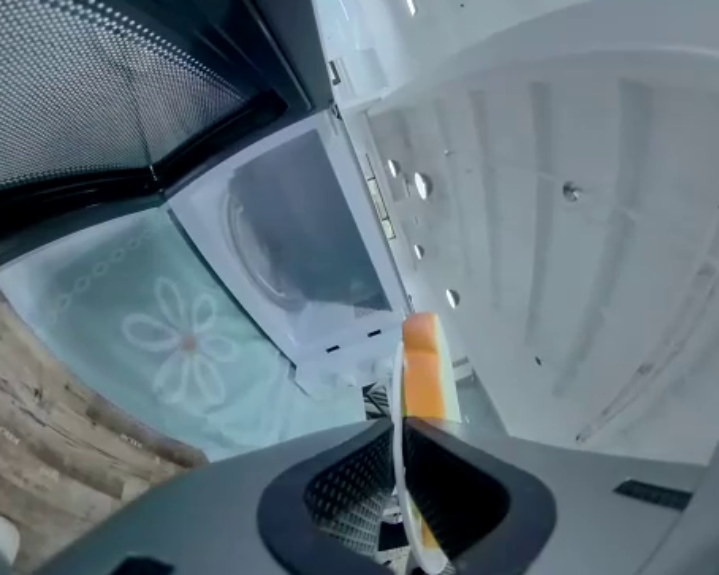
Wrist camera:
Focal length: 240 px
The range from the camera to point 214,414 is 24.1 centimetres.
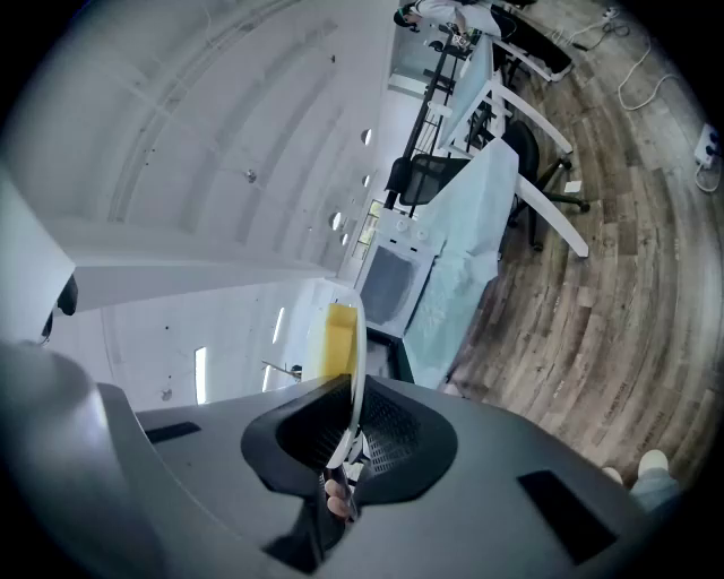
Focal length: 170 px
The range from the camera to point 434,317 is 48.0 centimetres.
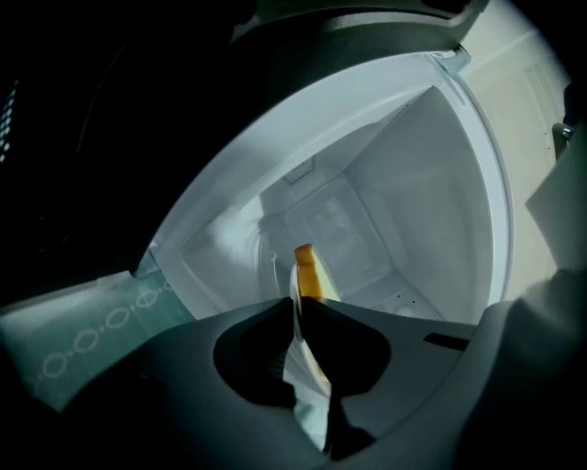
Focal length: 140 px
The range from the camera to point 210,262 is 9.2 centimetres.
